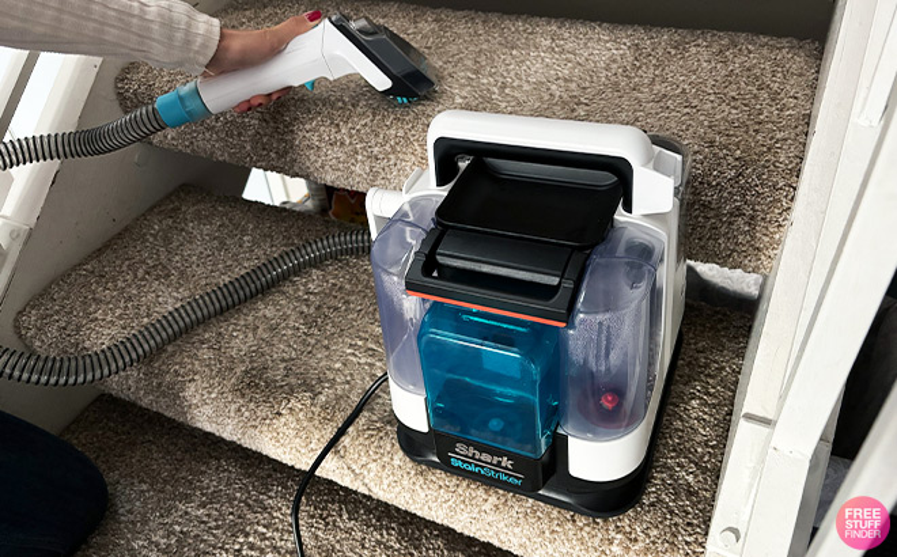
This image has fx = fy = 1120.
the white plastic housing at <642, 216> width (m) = 0.26
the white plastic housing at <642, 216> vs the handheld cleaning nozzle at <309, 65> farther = handheld cleaning nozzle
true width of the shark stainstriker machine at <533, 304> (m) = 0.24
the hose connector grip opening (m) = 0.05
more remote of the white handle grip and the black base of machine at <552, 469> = white handle grip
